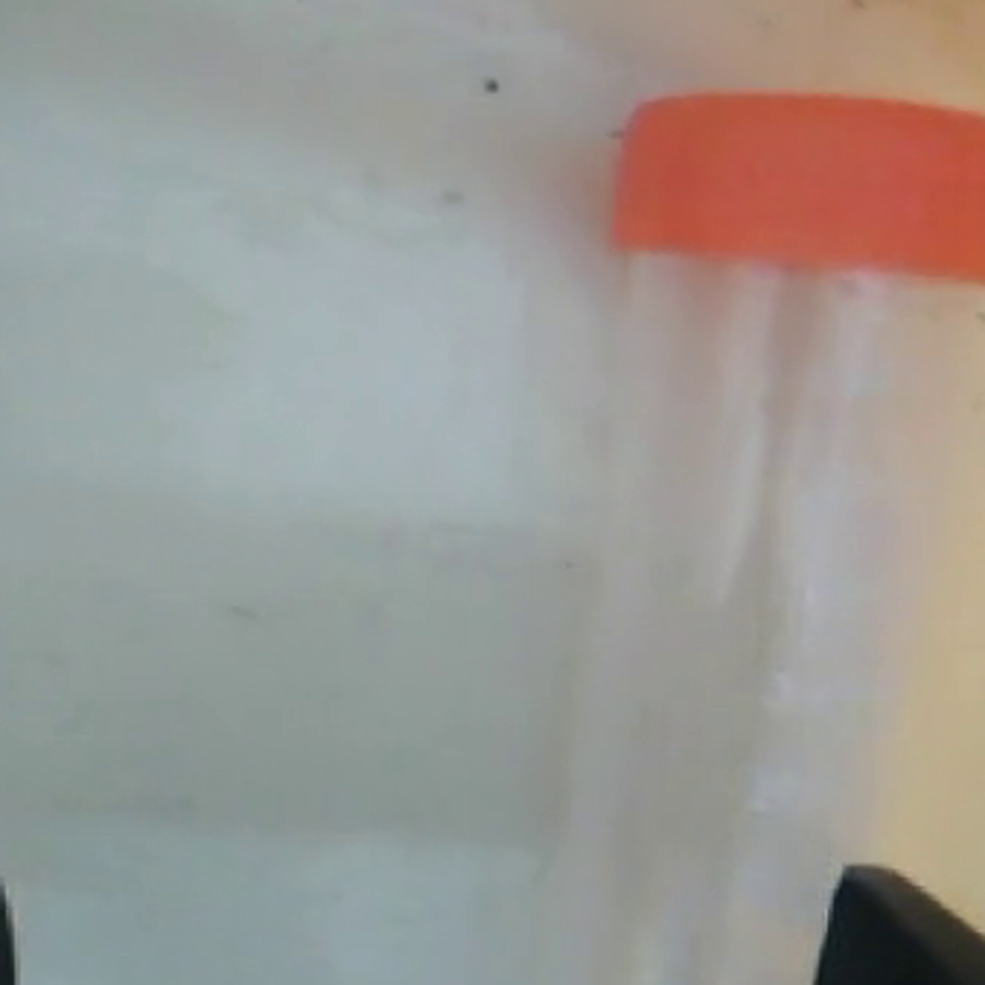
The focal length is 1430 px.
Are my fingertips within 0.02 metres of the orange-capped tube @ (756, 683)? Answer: No
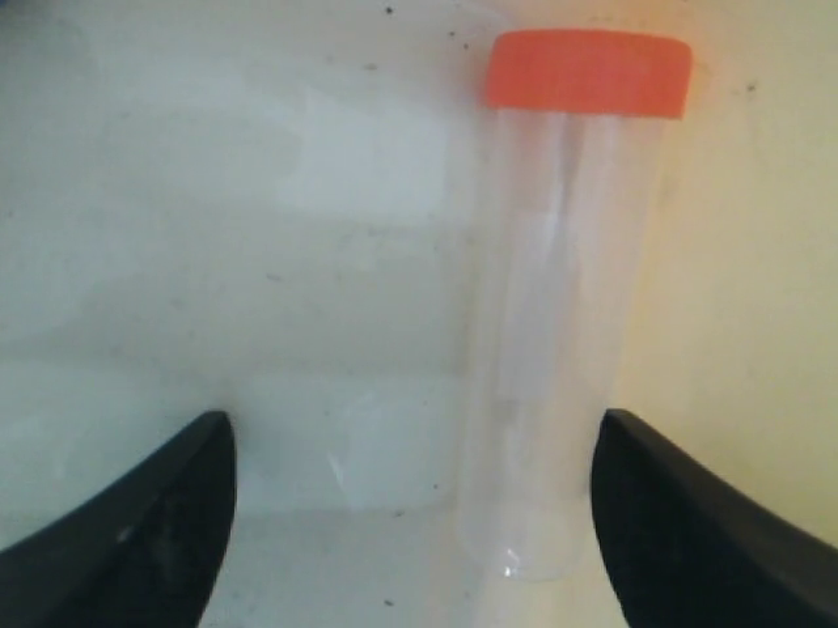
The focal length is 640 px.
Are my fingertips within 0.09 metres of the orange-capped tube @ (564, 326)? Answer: Yes
